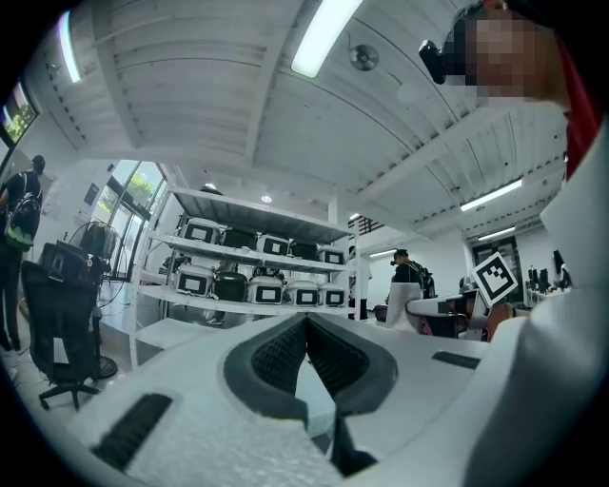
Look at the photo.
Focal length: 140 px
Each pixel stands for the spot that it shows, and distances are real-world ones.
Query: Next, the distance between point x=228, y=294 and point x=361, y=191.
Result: ~2.61 m
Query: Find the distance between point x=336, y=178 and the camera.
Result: ~2.24 m
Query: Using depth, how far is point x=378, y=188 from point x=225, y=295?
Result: ~2.57 m
